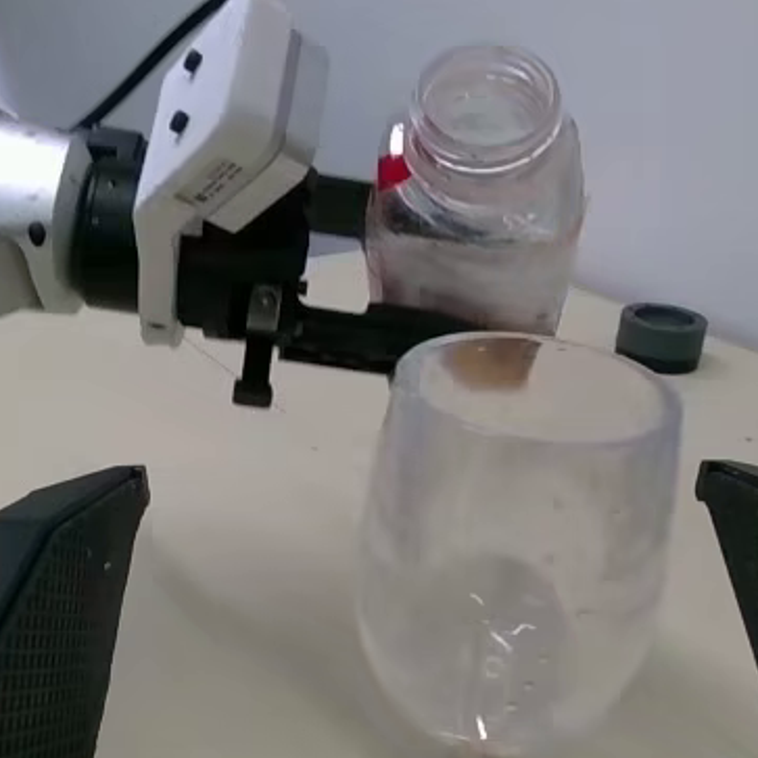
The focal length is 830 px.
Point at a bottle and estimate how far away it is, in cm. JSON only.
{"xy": [475, 214], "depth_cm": 23.7}
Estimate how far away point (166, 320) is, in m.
0.264
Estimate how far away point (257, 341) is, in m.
0.260
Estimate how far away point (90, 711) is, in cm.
8.2
